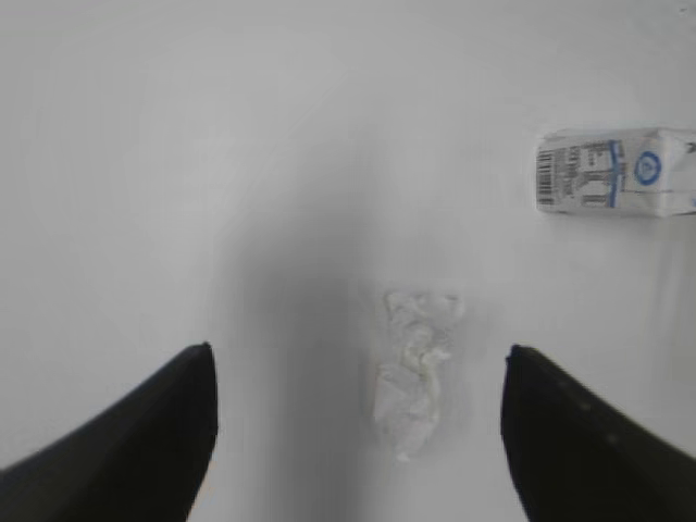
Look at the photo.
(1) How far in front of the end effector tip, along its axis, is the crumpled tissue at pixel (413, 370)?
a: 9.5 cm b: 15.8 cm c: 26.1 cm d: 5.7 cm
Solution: b
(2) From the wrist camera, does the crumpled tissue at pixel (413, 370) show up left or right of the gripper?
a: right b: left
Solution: a
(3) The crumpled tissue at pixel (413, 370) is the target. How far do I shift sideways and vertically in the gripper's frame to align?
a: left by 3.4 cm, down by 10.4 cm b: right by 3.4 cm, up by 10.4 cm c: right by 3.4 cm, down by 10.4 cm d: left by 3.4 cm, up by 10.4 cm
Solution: c
